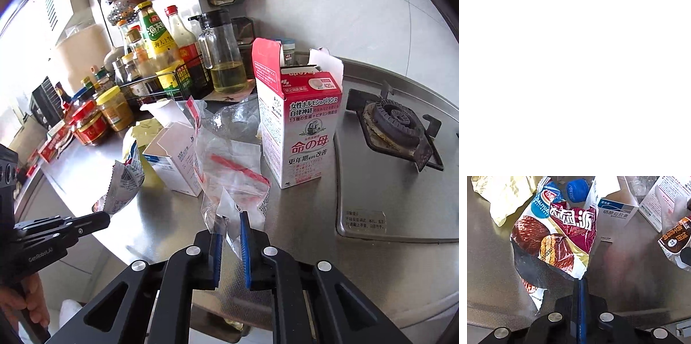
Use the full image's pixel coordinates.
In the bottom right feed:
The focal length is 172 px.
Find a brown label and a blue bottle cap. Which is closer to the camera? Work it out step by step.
Brown label: pixel (679, 234), depth ≈ 17.4 cm
Blue bottle cap: pixel (578, 190), depth ≈ 20.9 cm
Comparison: 17.4 < 20.9
Closer to the camera: brown label
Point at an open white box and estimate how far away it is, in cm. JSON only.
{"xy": [617, 194], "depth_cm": 16.1}
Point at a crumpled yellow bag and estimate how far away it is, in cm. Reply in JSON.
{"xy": [509, 180], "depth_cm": 16.9}
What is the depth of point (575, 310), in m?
0.086
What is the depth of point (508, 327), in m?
0.134
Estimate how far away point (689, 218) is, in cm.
16.0
